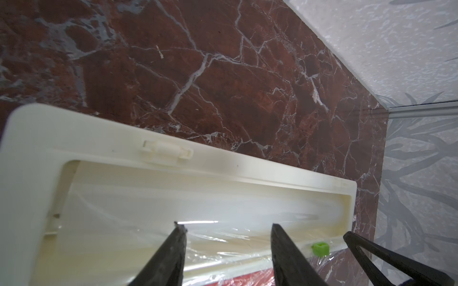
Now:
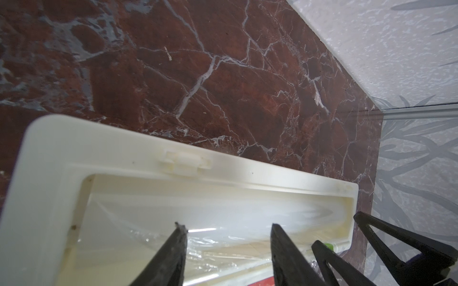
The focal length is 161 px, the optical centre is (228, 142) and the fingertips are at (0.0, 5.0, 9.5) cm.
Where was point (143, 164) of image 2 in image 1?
[125, 153]
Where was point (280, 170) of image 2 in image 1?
[269, 164]
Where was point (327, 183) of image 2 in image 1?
[322, 180]
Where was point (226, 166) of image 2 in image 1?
[211, 158]
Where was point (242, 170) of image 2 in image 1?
[227, 162]
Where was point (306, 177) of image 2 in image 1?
[298, 172]
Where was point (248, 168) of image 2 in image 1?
[234, 160]
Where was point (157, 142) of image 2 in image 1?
[137, 132]
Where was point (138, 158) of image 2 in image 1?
[118, 147]
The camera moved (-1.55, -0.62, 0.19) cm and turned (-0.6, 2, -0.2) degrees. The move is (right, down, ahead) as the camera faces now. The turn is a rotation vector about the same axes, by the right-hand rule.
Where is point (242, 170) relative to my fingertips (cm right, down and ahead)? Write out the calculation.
Same point in image 1: (227, 162)
Lens distortion: small
Without the rotation = (227, 162) rotated by (0.6, -2, 0.2) degrees = (221, 160)
Parallax in x = 221 - 242 = -21 px
Pixels from centre = 221 - 228 = -7 px
Depth = (focal length · move right - pixels from centre · move ahead) / parallax = (161 · (-1.55) - (-7) · 0.19) / (-21) = (-249.55 - (-1.33)) / (-21) = -248.22 / (-21) = 11.8 cm
Right of the camera ≈ 1.0 cm
Down from the camera ≈ 1.9 cm
From the fingertips = (right, down, depth) - fingertips = (1.0, 1.9, 11.8) - (0.0, 5.0, 9.5) = (1.0, -3.1, 2.3) cm
Is that point where the fingertips would close? no
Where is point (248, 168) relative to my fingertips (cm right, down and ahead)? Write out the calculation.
Same point in image 1: (234, 160)
Lens distortion: small
Without the rotation = (234, 160) rotated by (0.6, -2, 0.2) degrees = (228, 158)
Parallax in x = 228 - 248 = -20 px
Pixels from centre = 228 - 228 = 0 px
Depth = (focal length · move right - pixels from centre · move ahead) / parallax = (161 · (-1.55) - 0 · 0.19) / (-20) = (-249.55 - 0) / (-20) = -249.55 / (-20) = 12.5 cm
Right of the camera = (x - centre x) · depth / focal length = (248 - 228) · 12.5 / 161 = 1.6 cm
Down from the camera = (y - centre y) · depth / focal length = (168 - 142) · 12.5 / 161 = 2.0 cm
From the fingertips = (right, down, depth) - fingertips = (1.6, 2.0, 12.5) - (0.0, 5.0, 9.5) = (1.6, -3.0, 3.0) cm
Is that point where the fingertips would close? no
